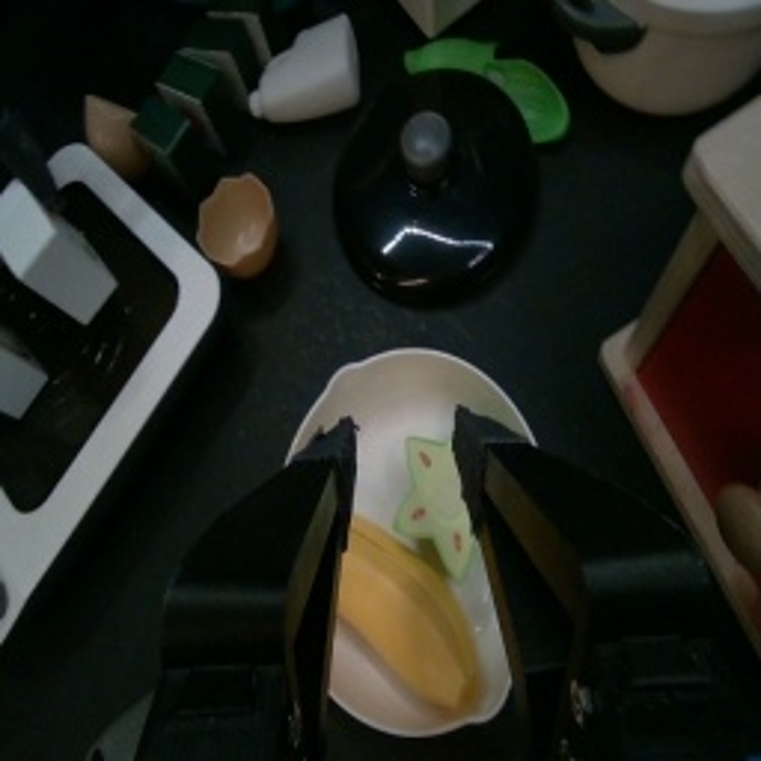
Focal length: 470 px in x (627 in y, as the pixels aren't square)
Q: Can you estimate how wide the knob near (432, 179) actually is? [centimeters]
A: 2.5 cm
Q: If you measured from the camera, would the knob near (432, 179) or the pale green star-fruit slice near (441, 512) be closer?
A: The pale green star-fruit slice
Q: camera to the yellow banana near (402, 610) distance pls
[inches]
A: 7.2 in
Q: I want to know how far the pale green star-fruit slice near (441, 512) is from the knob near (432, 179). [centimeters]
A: 12.5 cm
